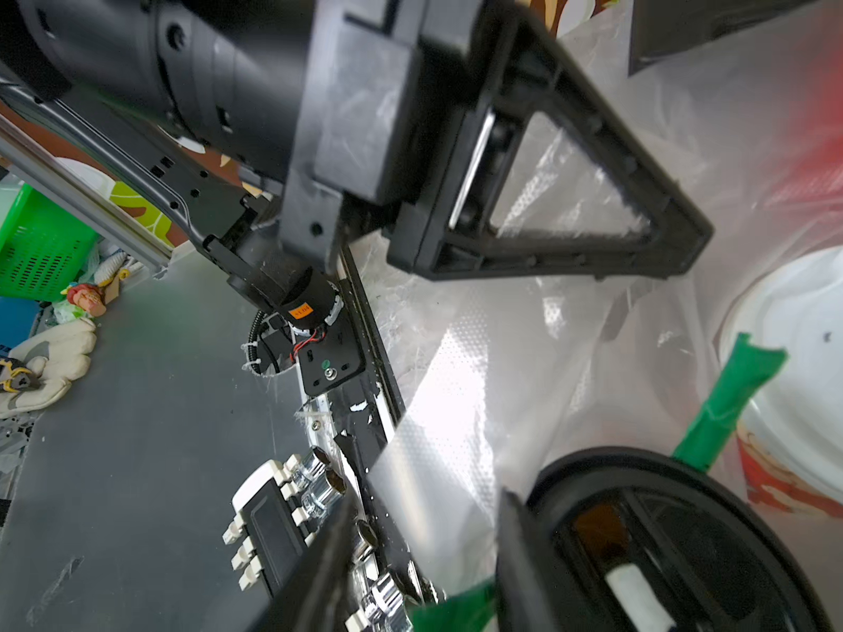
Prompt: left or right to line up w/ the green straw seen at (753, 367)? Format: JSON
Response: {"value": "right"}

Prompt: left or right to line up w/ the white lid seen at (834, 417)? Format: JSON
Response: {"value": "right"}

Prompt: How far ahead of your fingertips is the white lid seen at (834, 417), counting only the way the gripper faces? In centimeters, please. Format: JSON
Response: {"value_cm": 2.1}

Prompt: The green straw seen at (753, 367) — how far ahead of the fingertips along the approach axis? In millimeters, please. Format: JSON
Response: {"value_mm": 7}

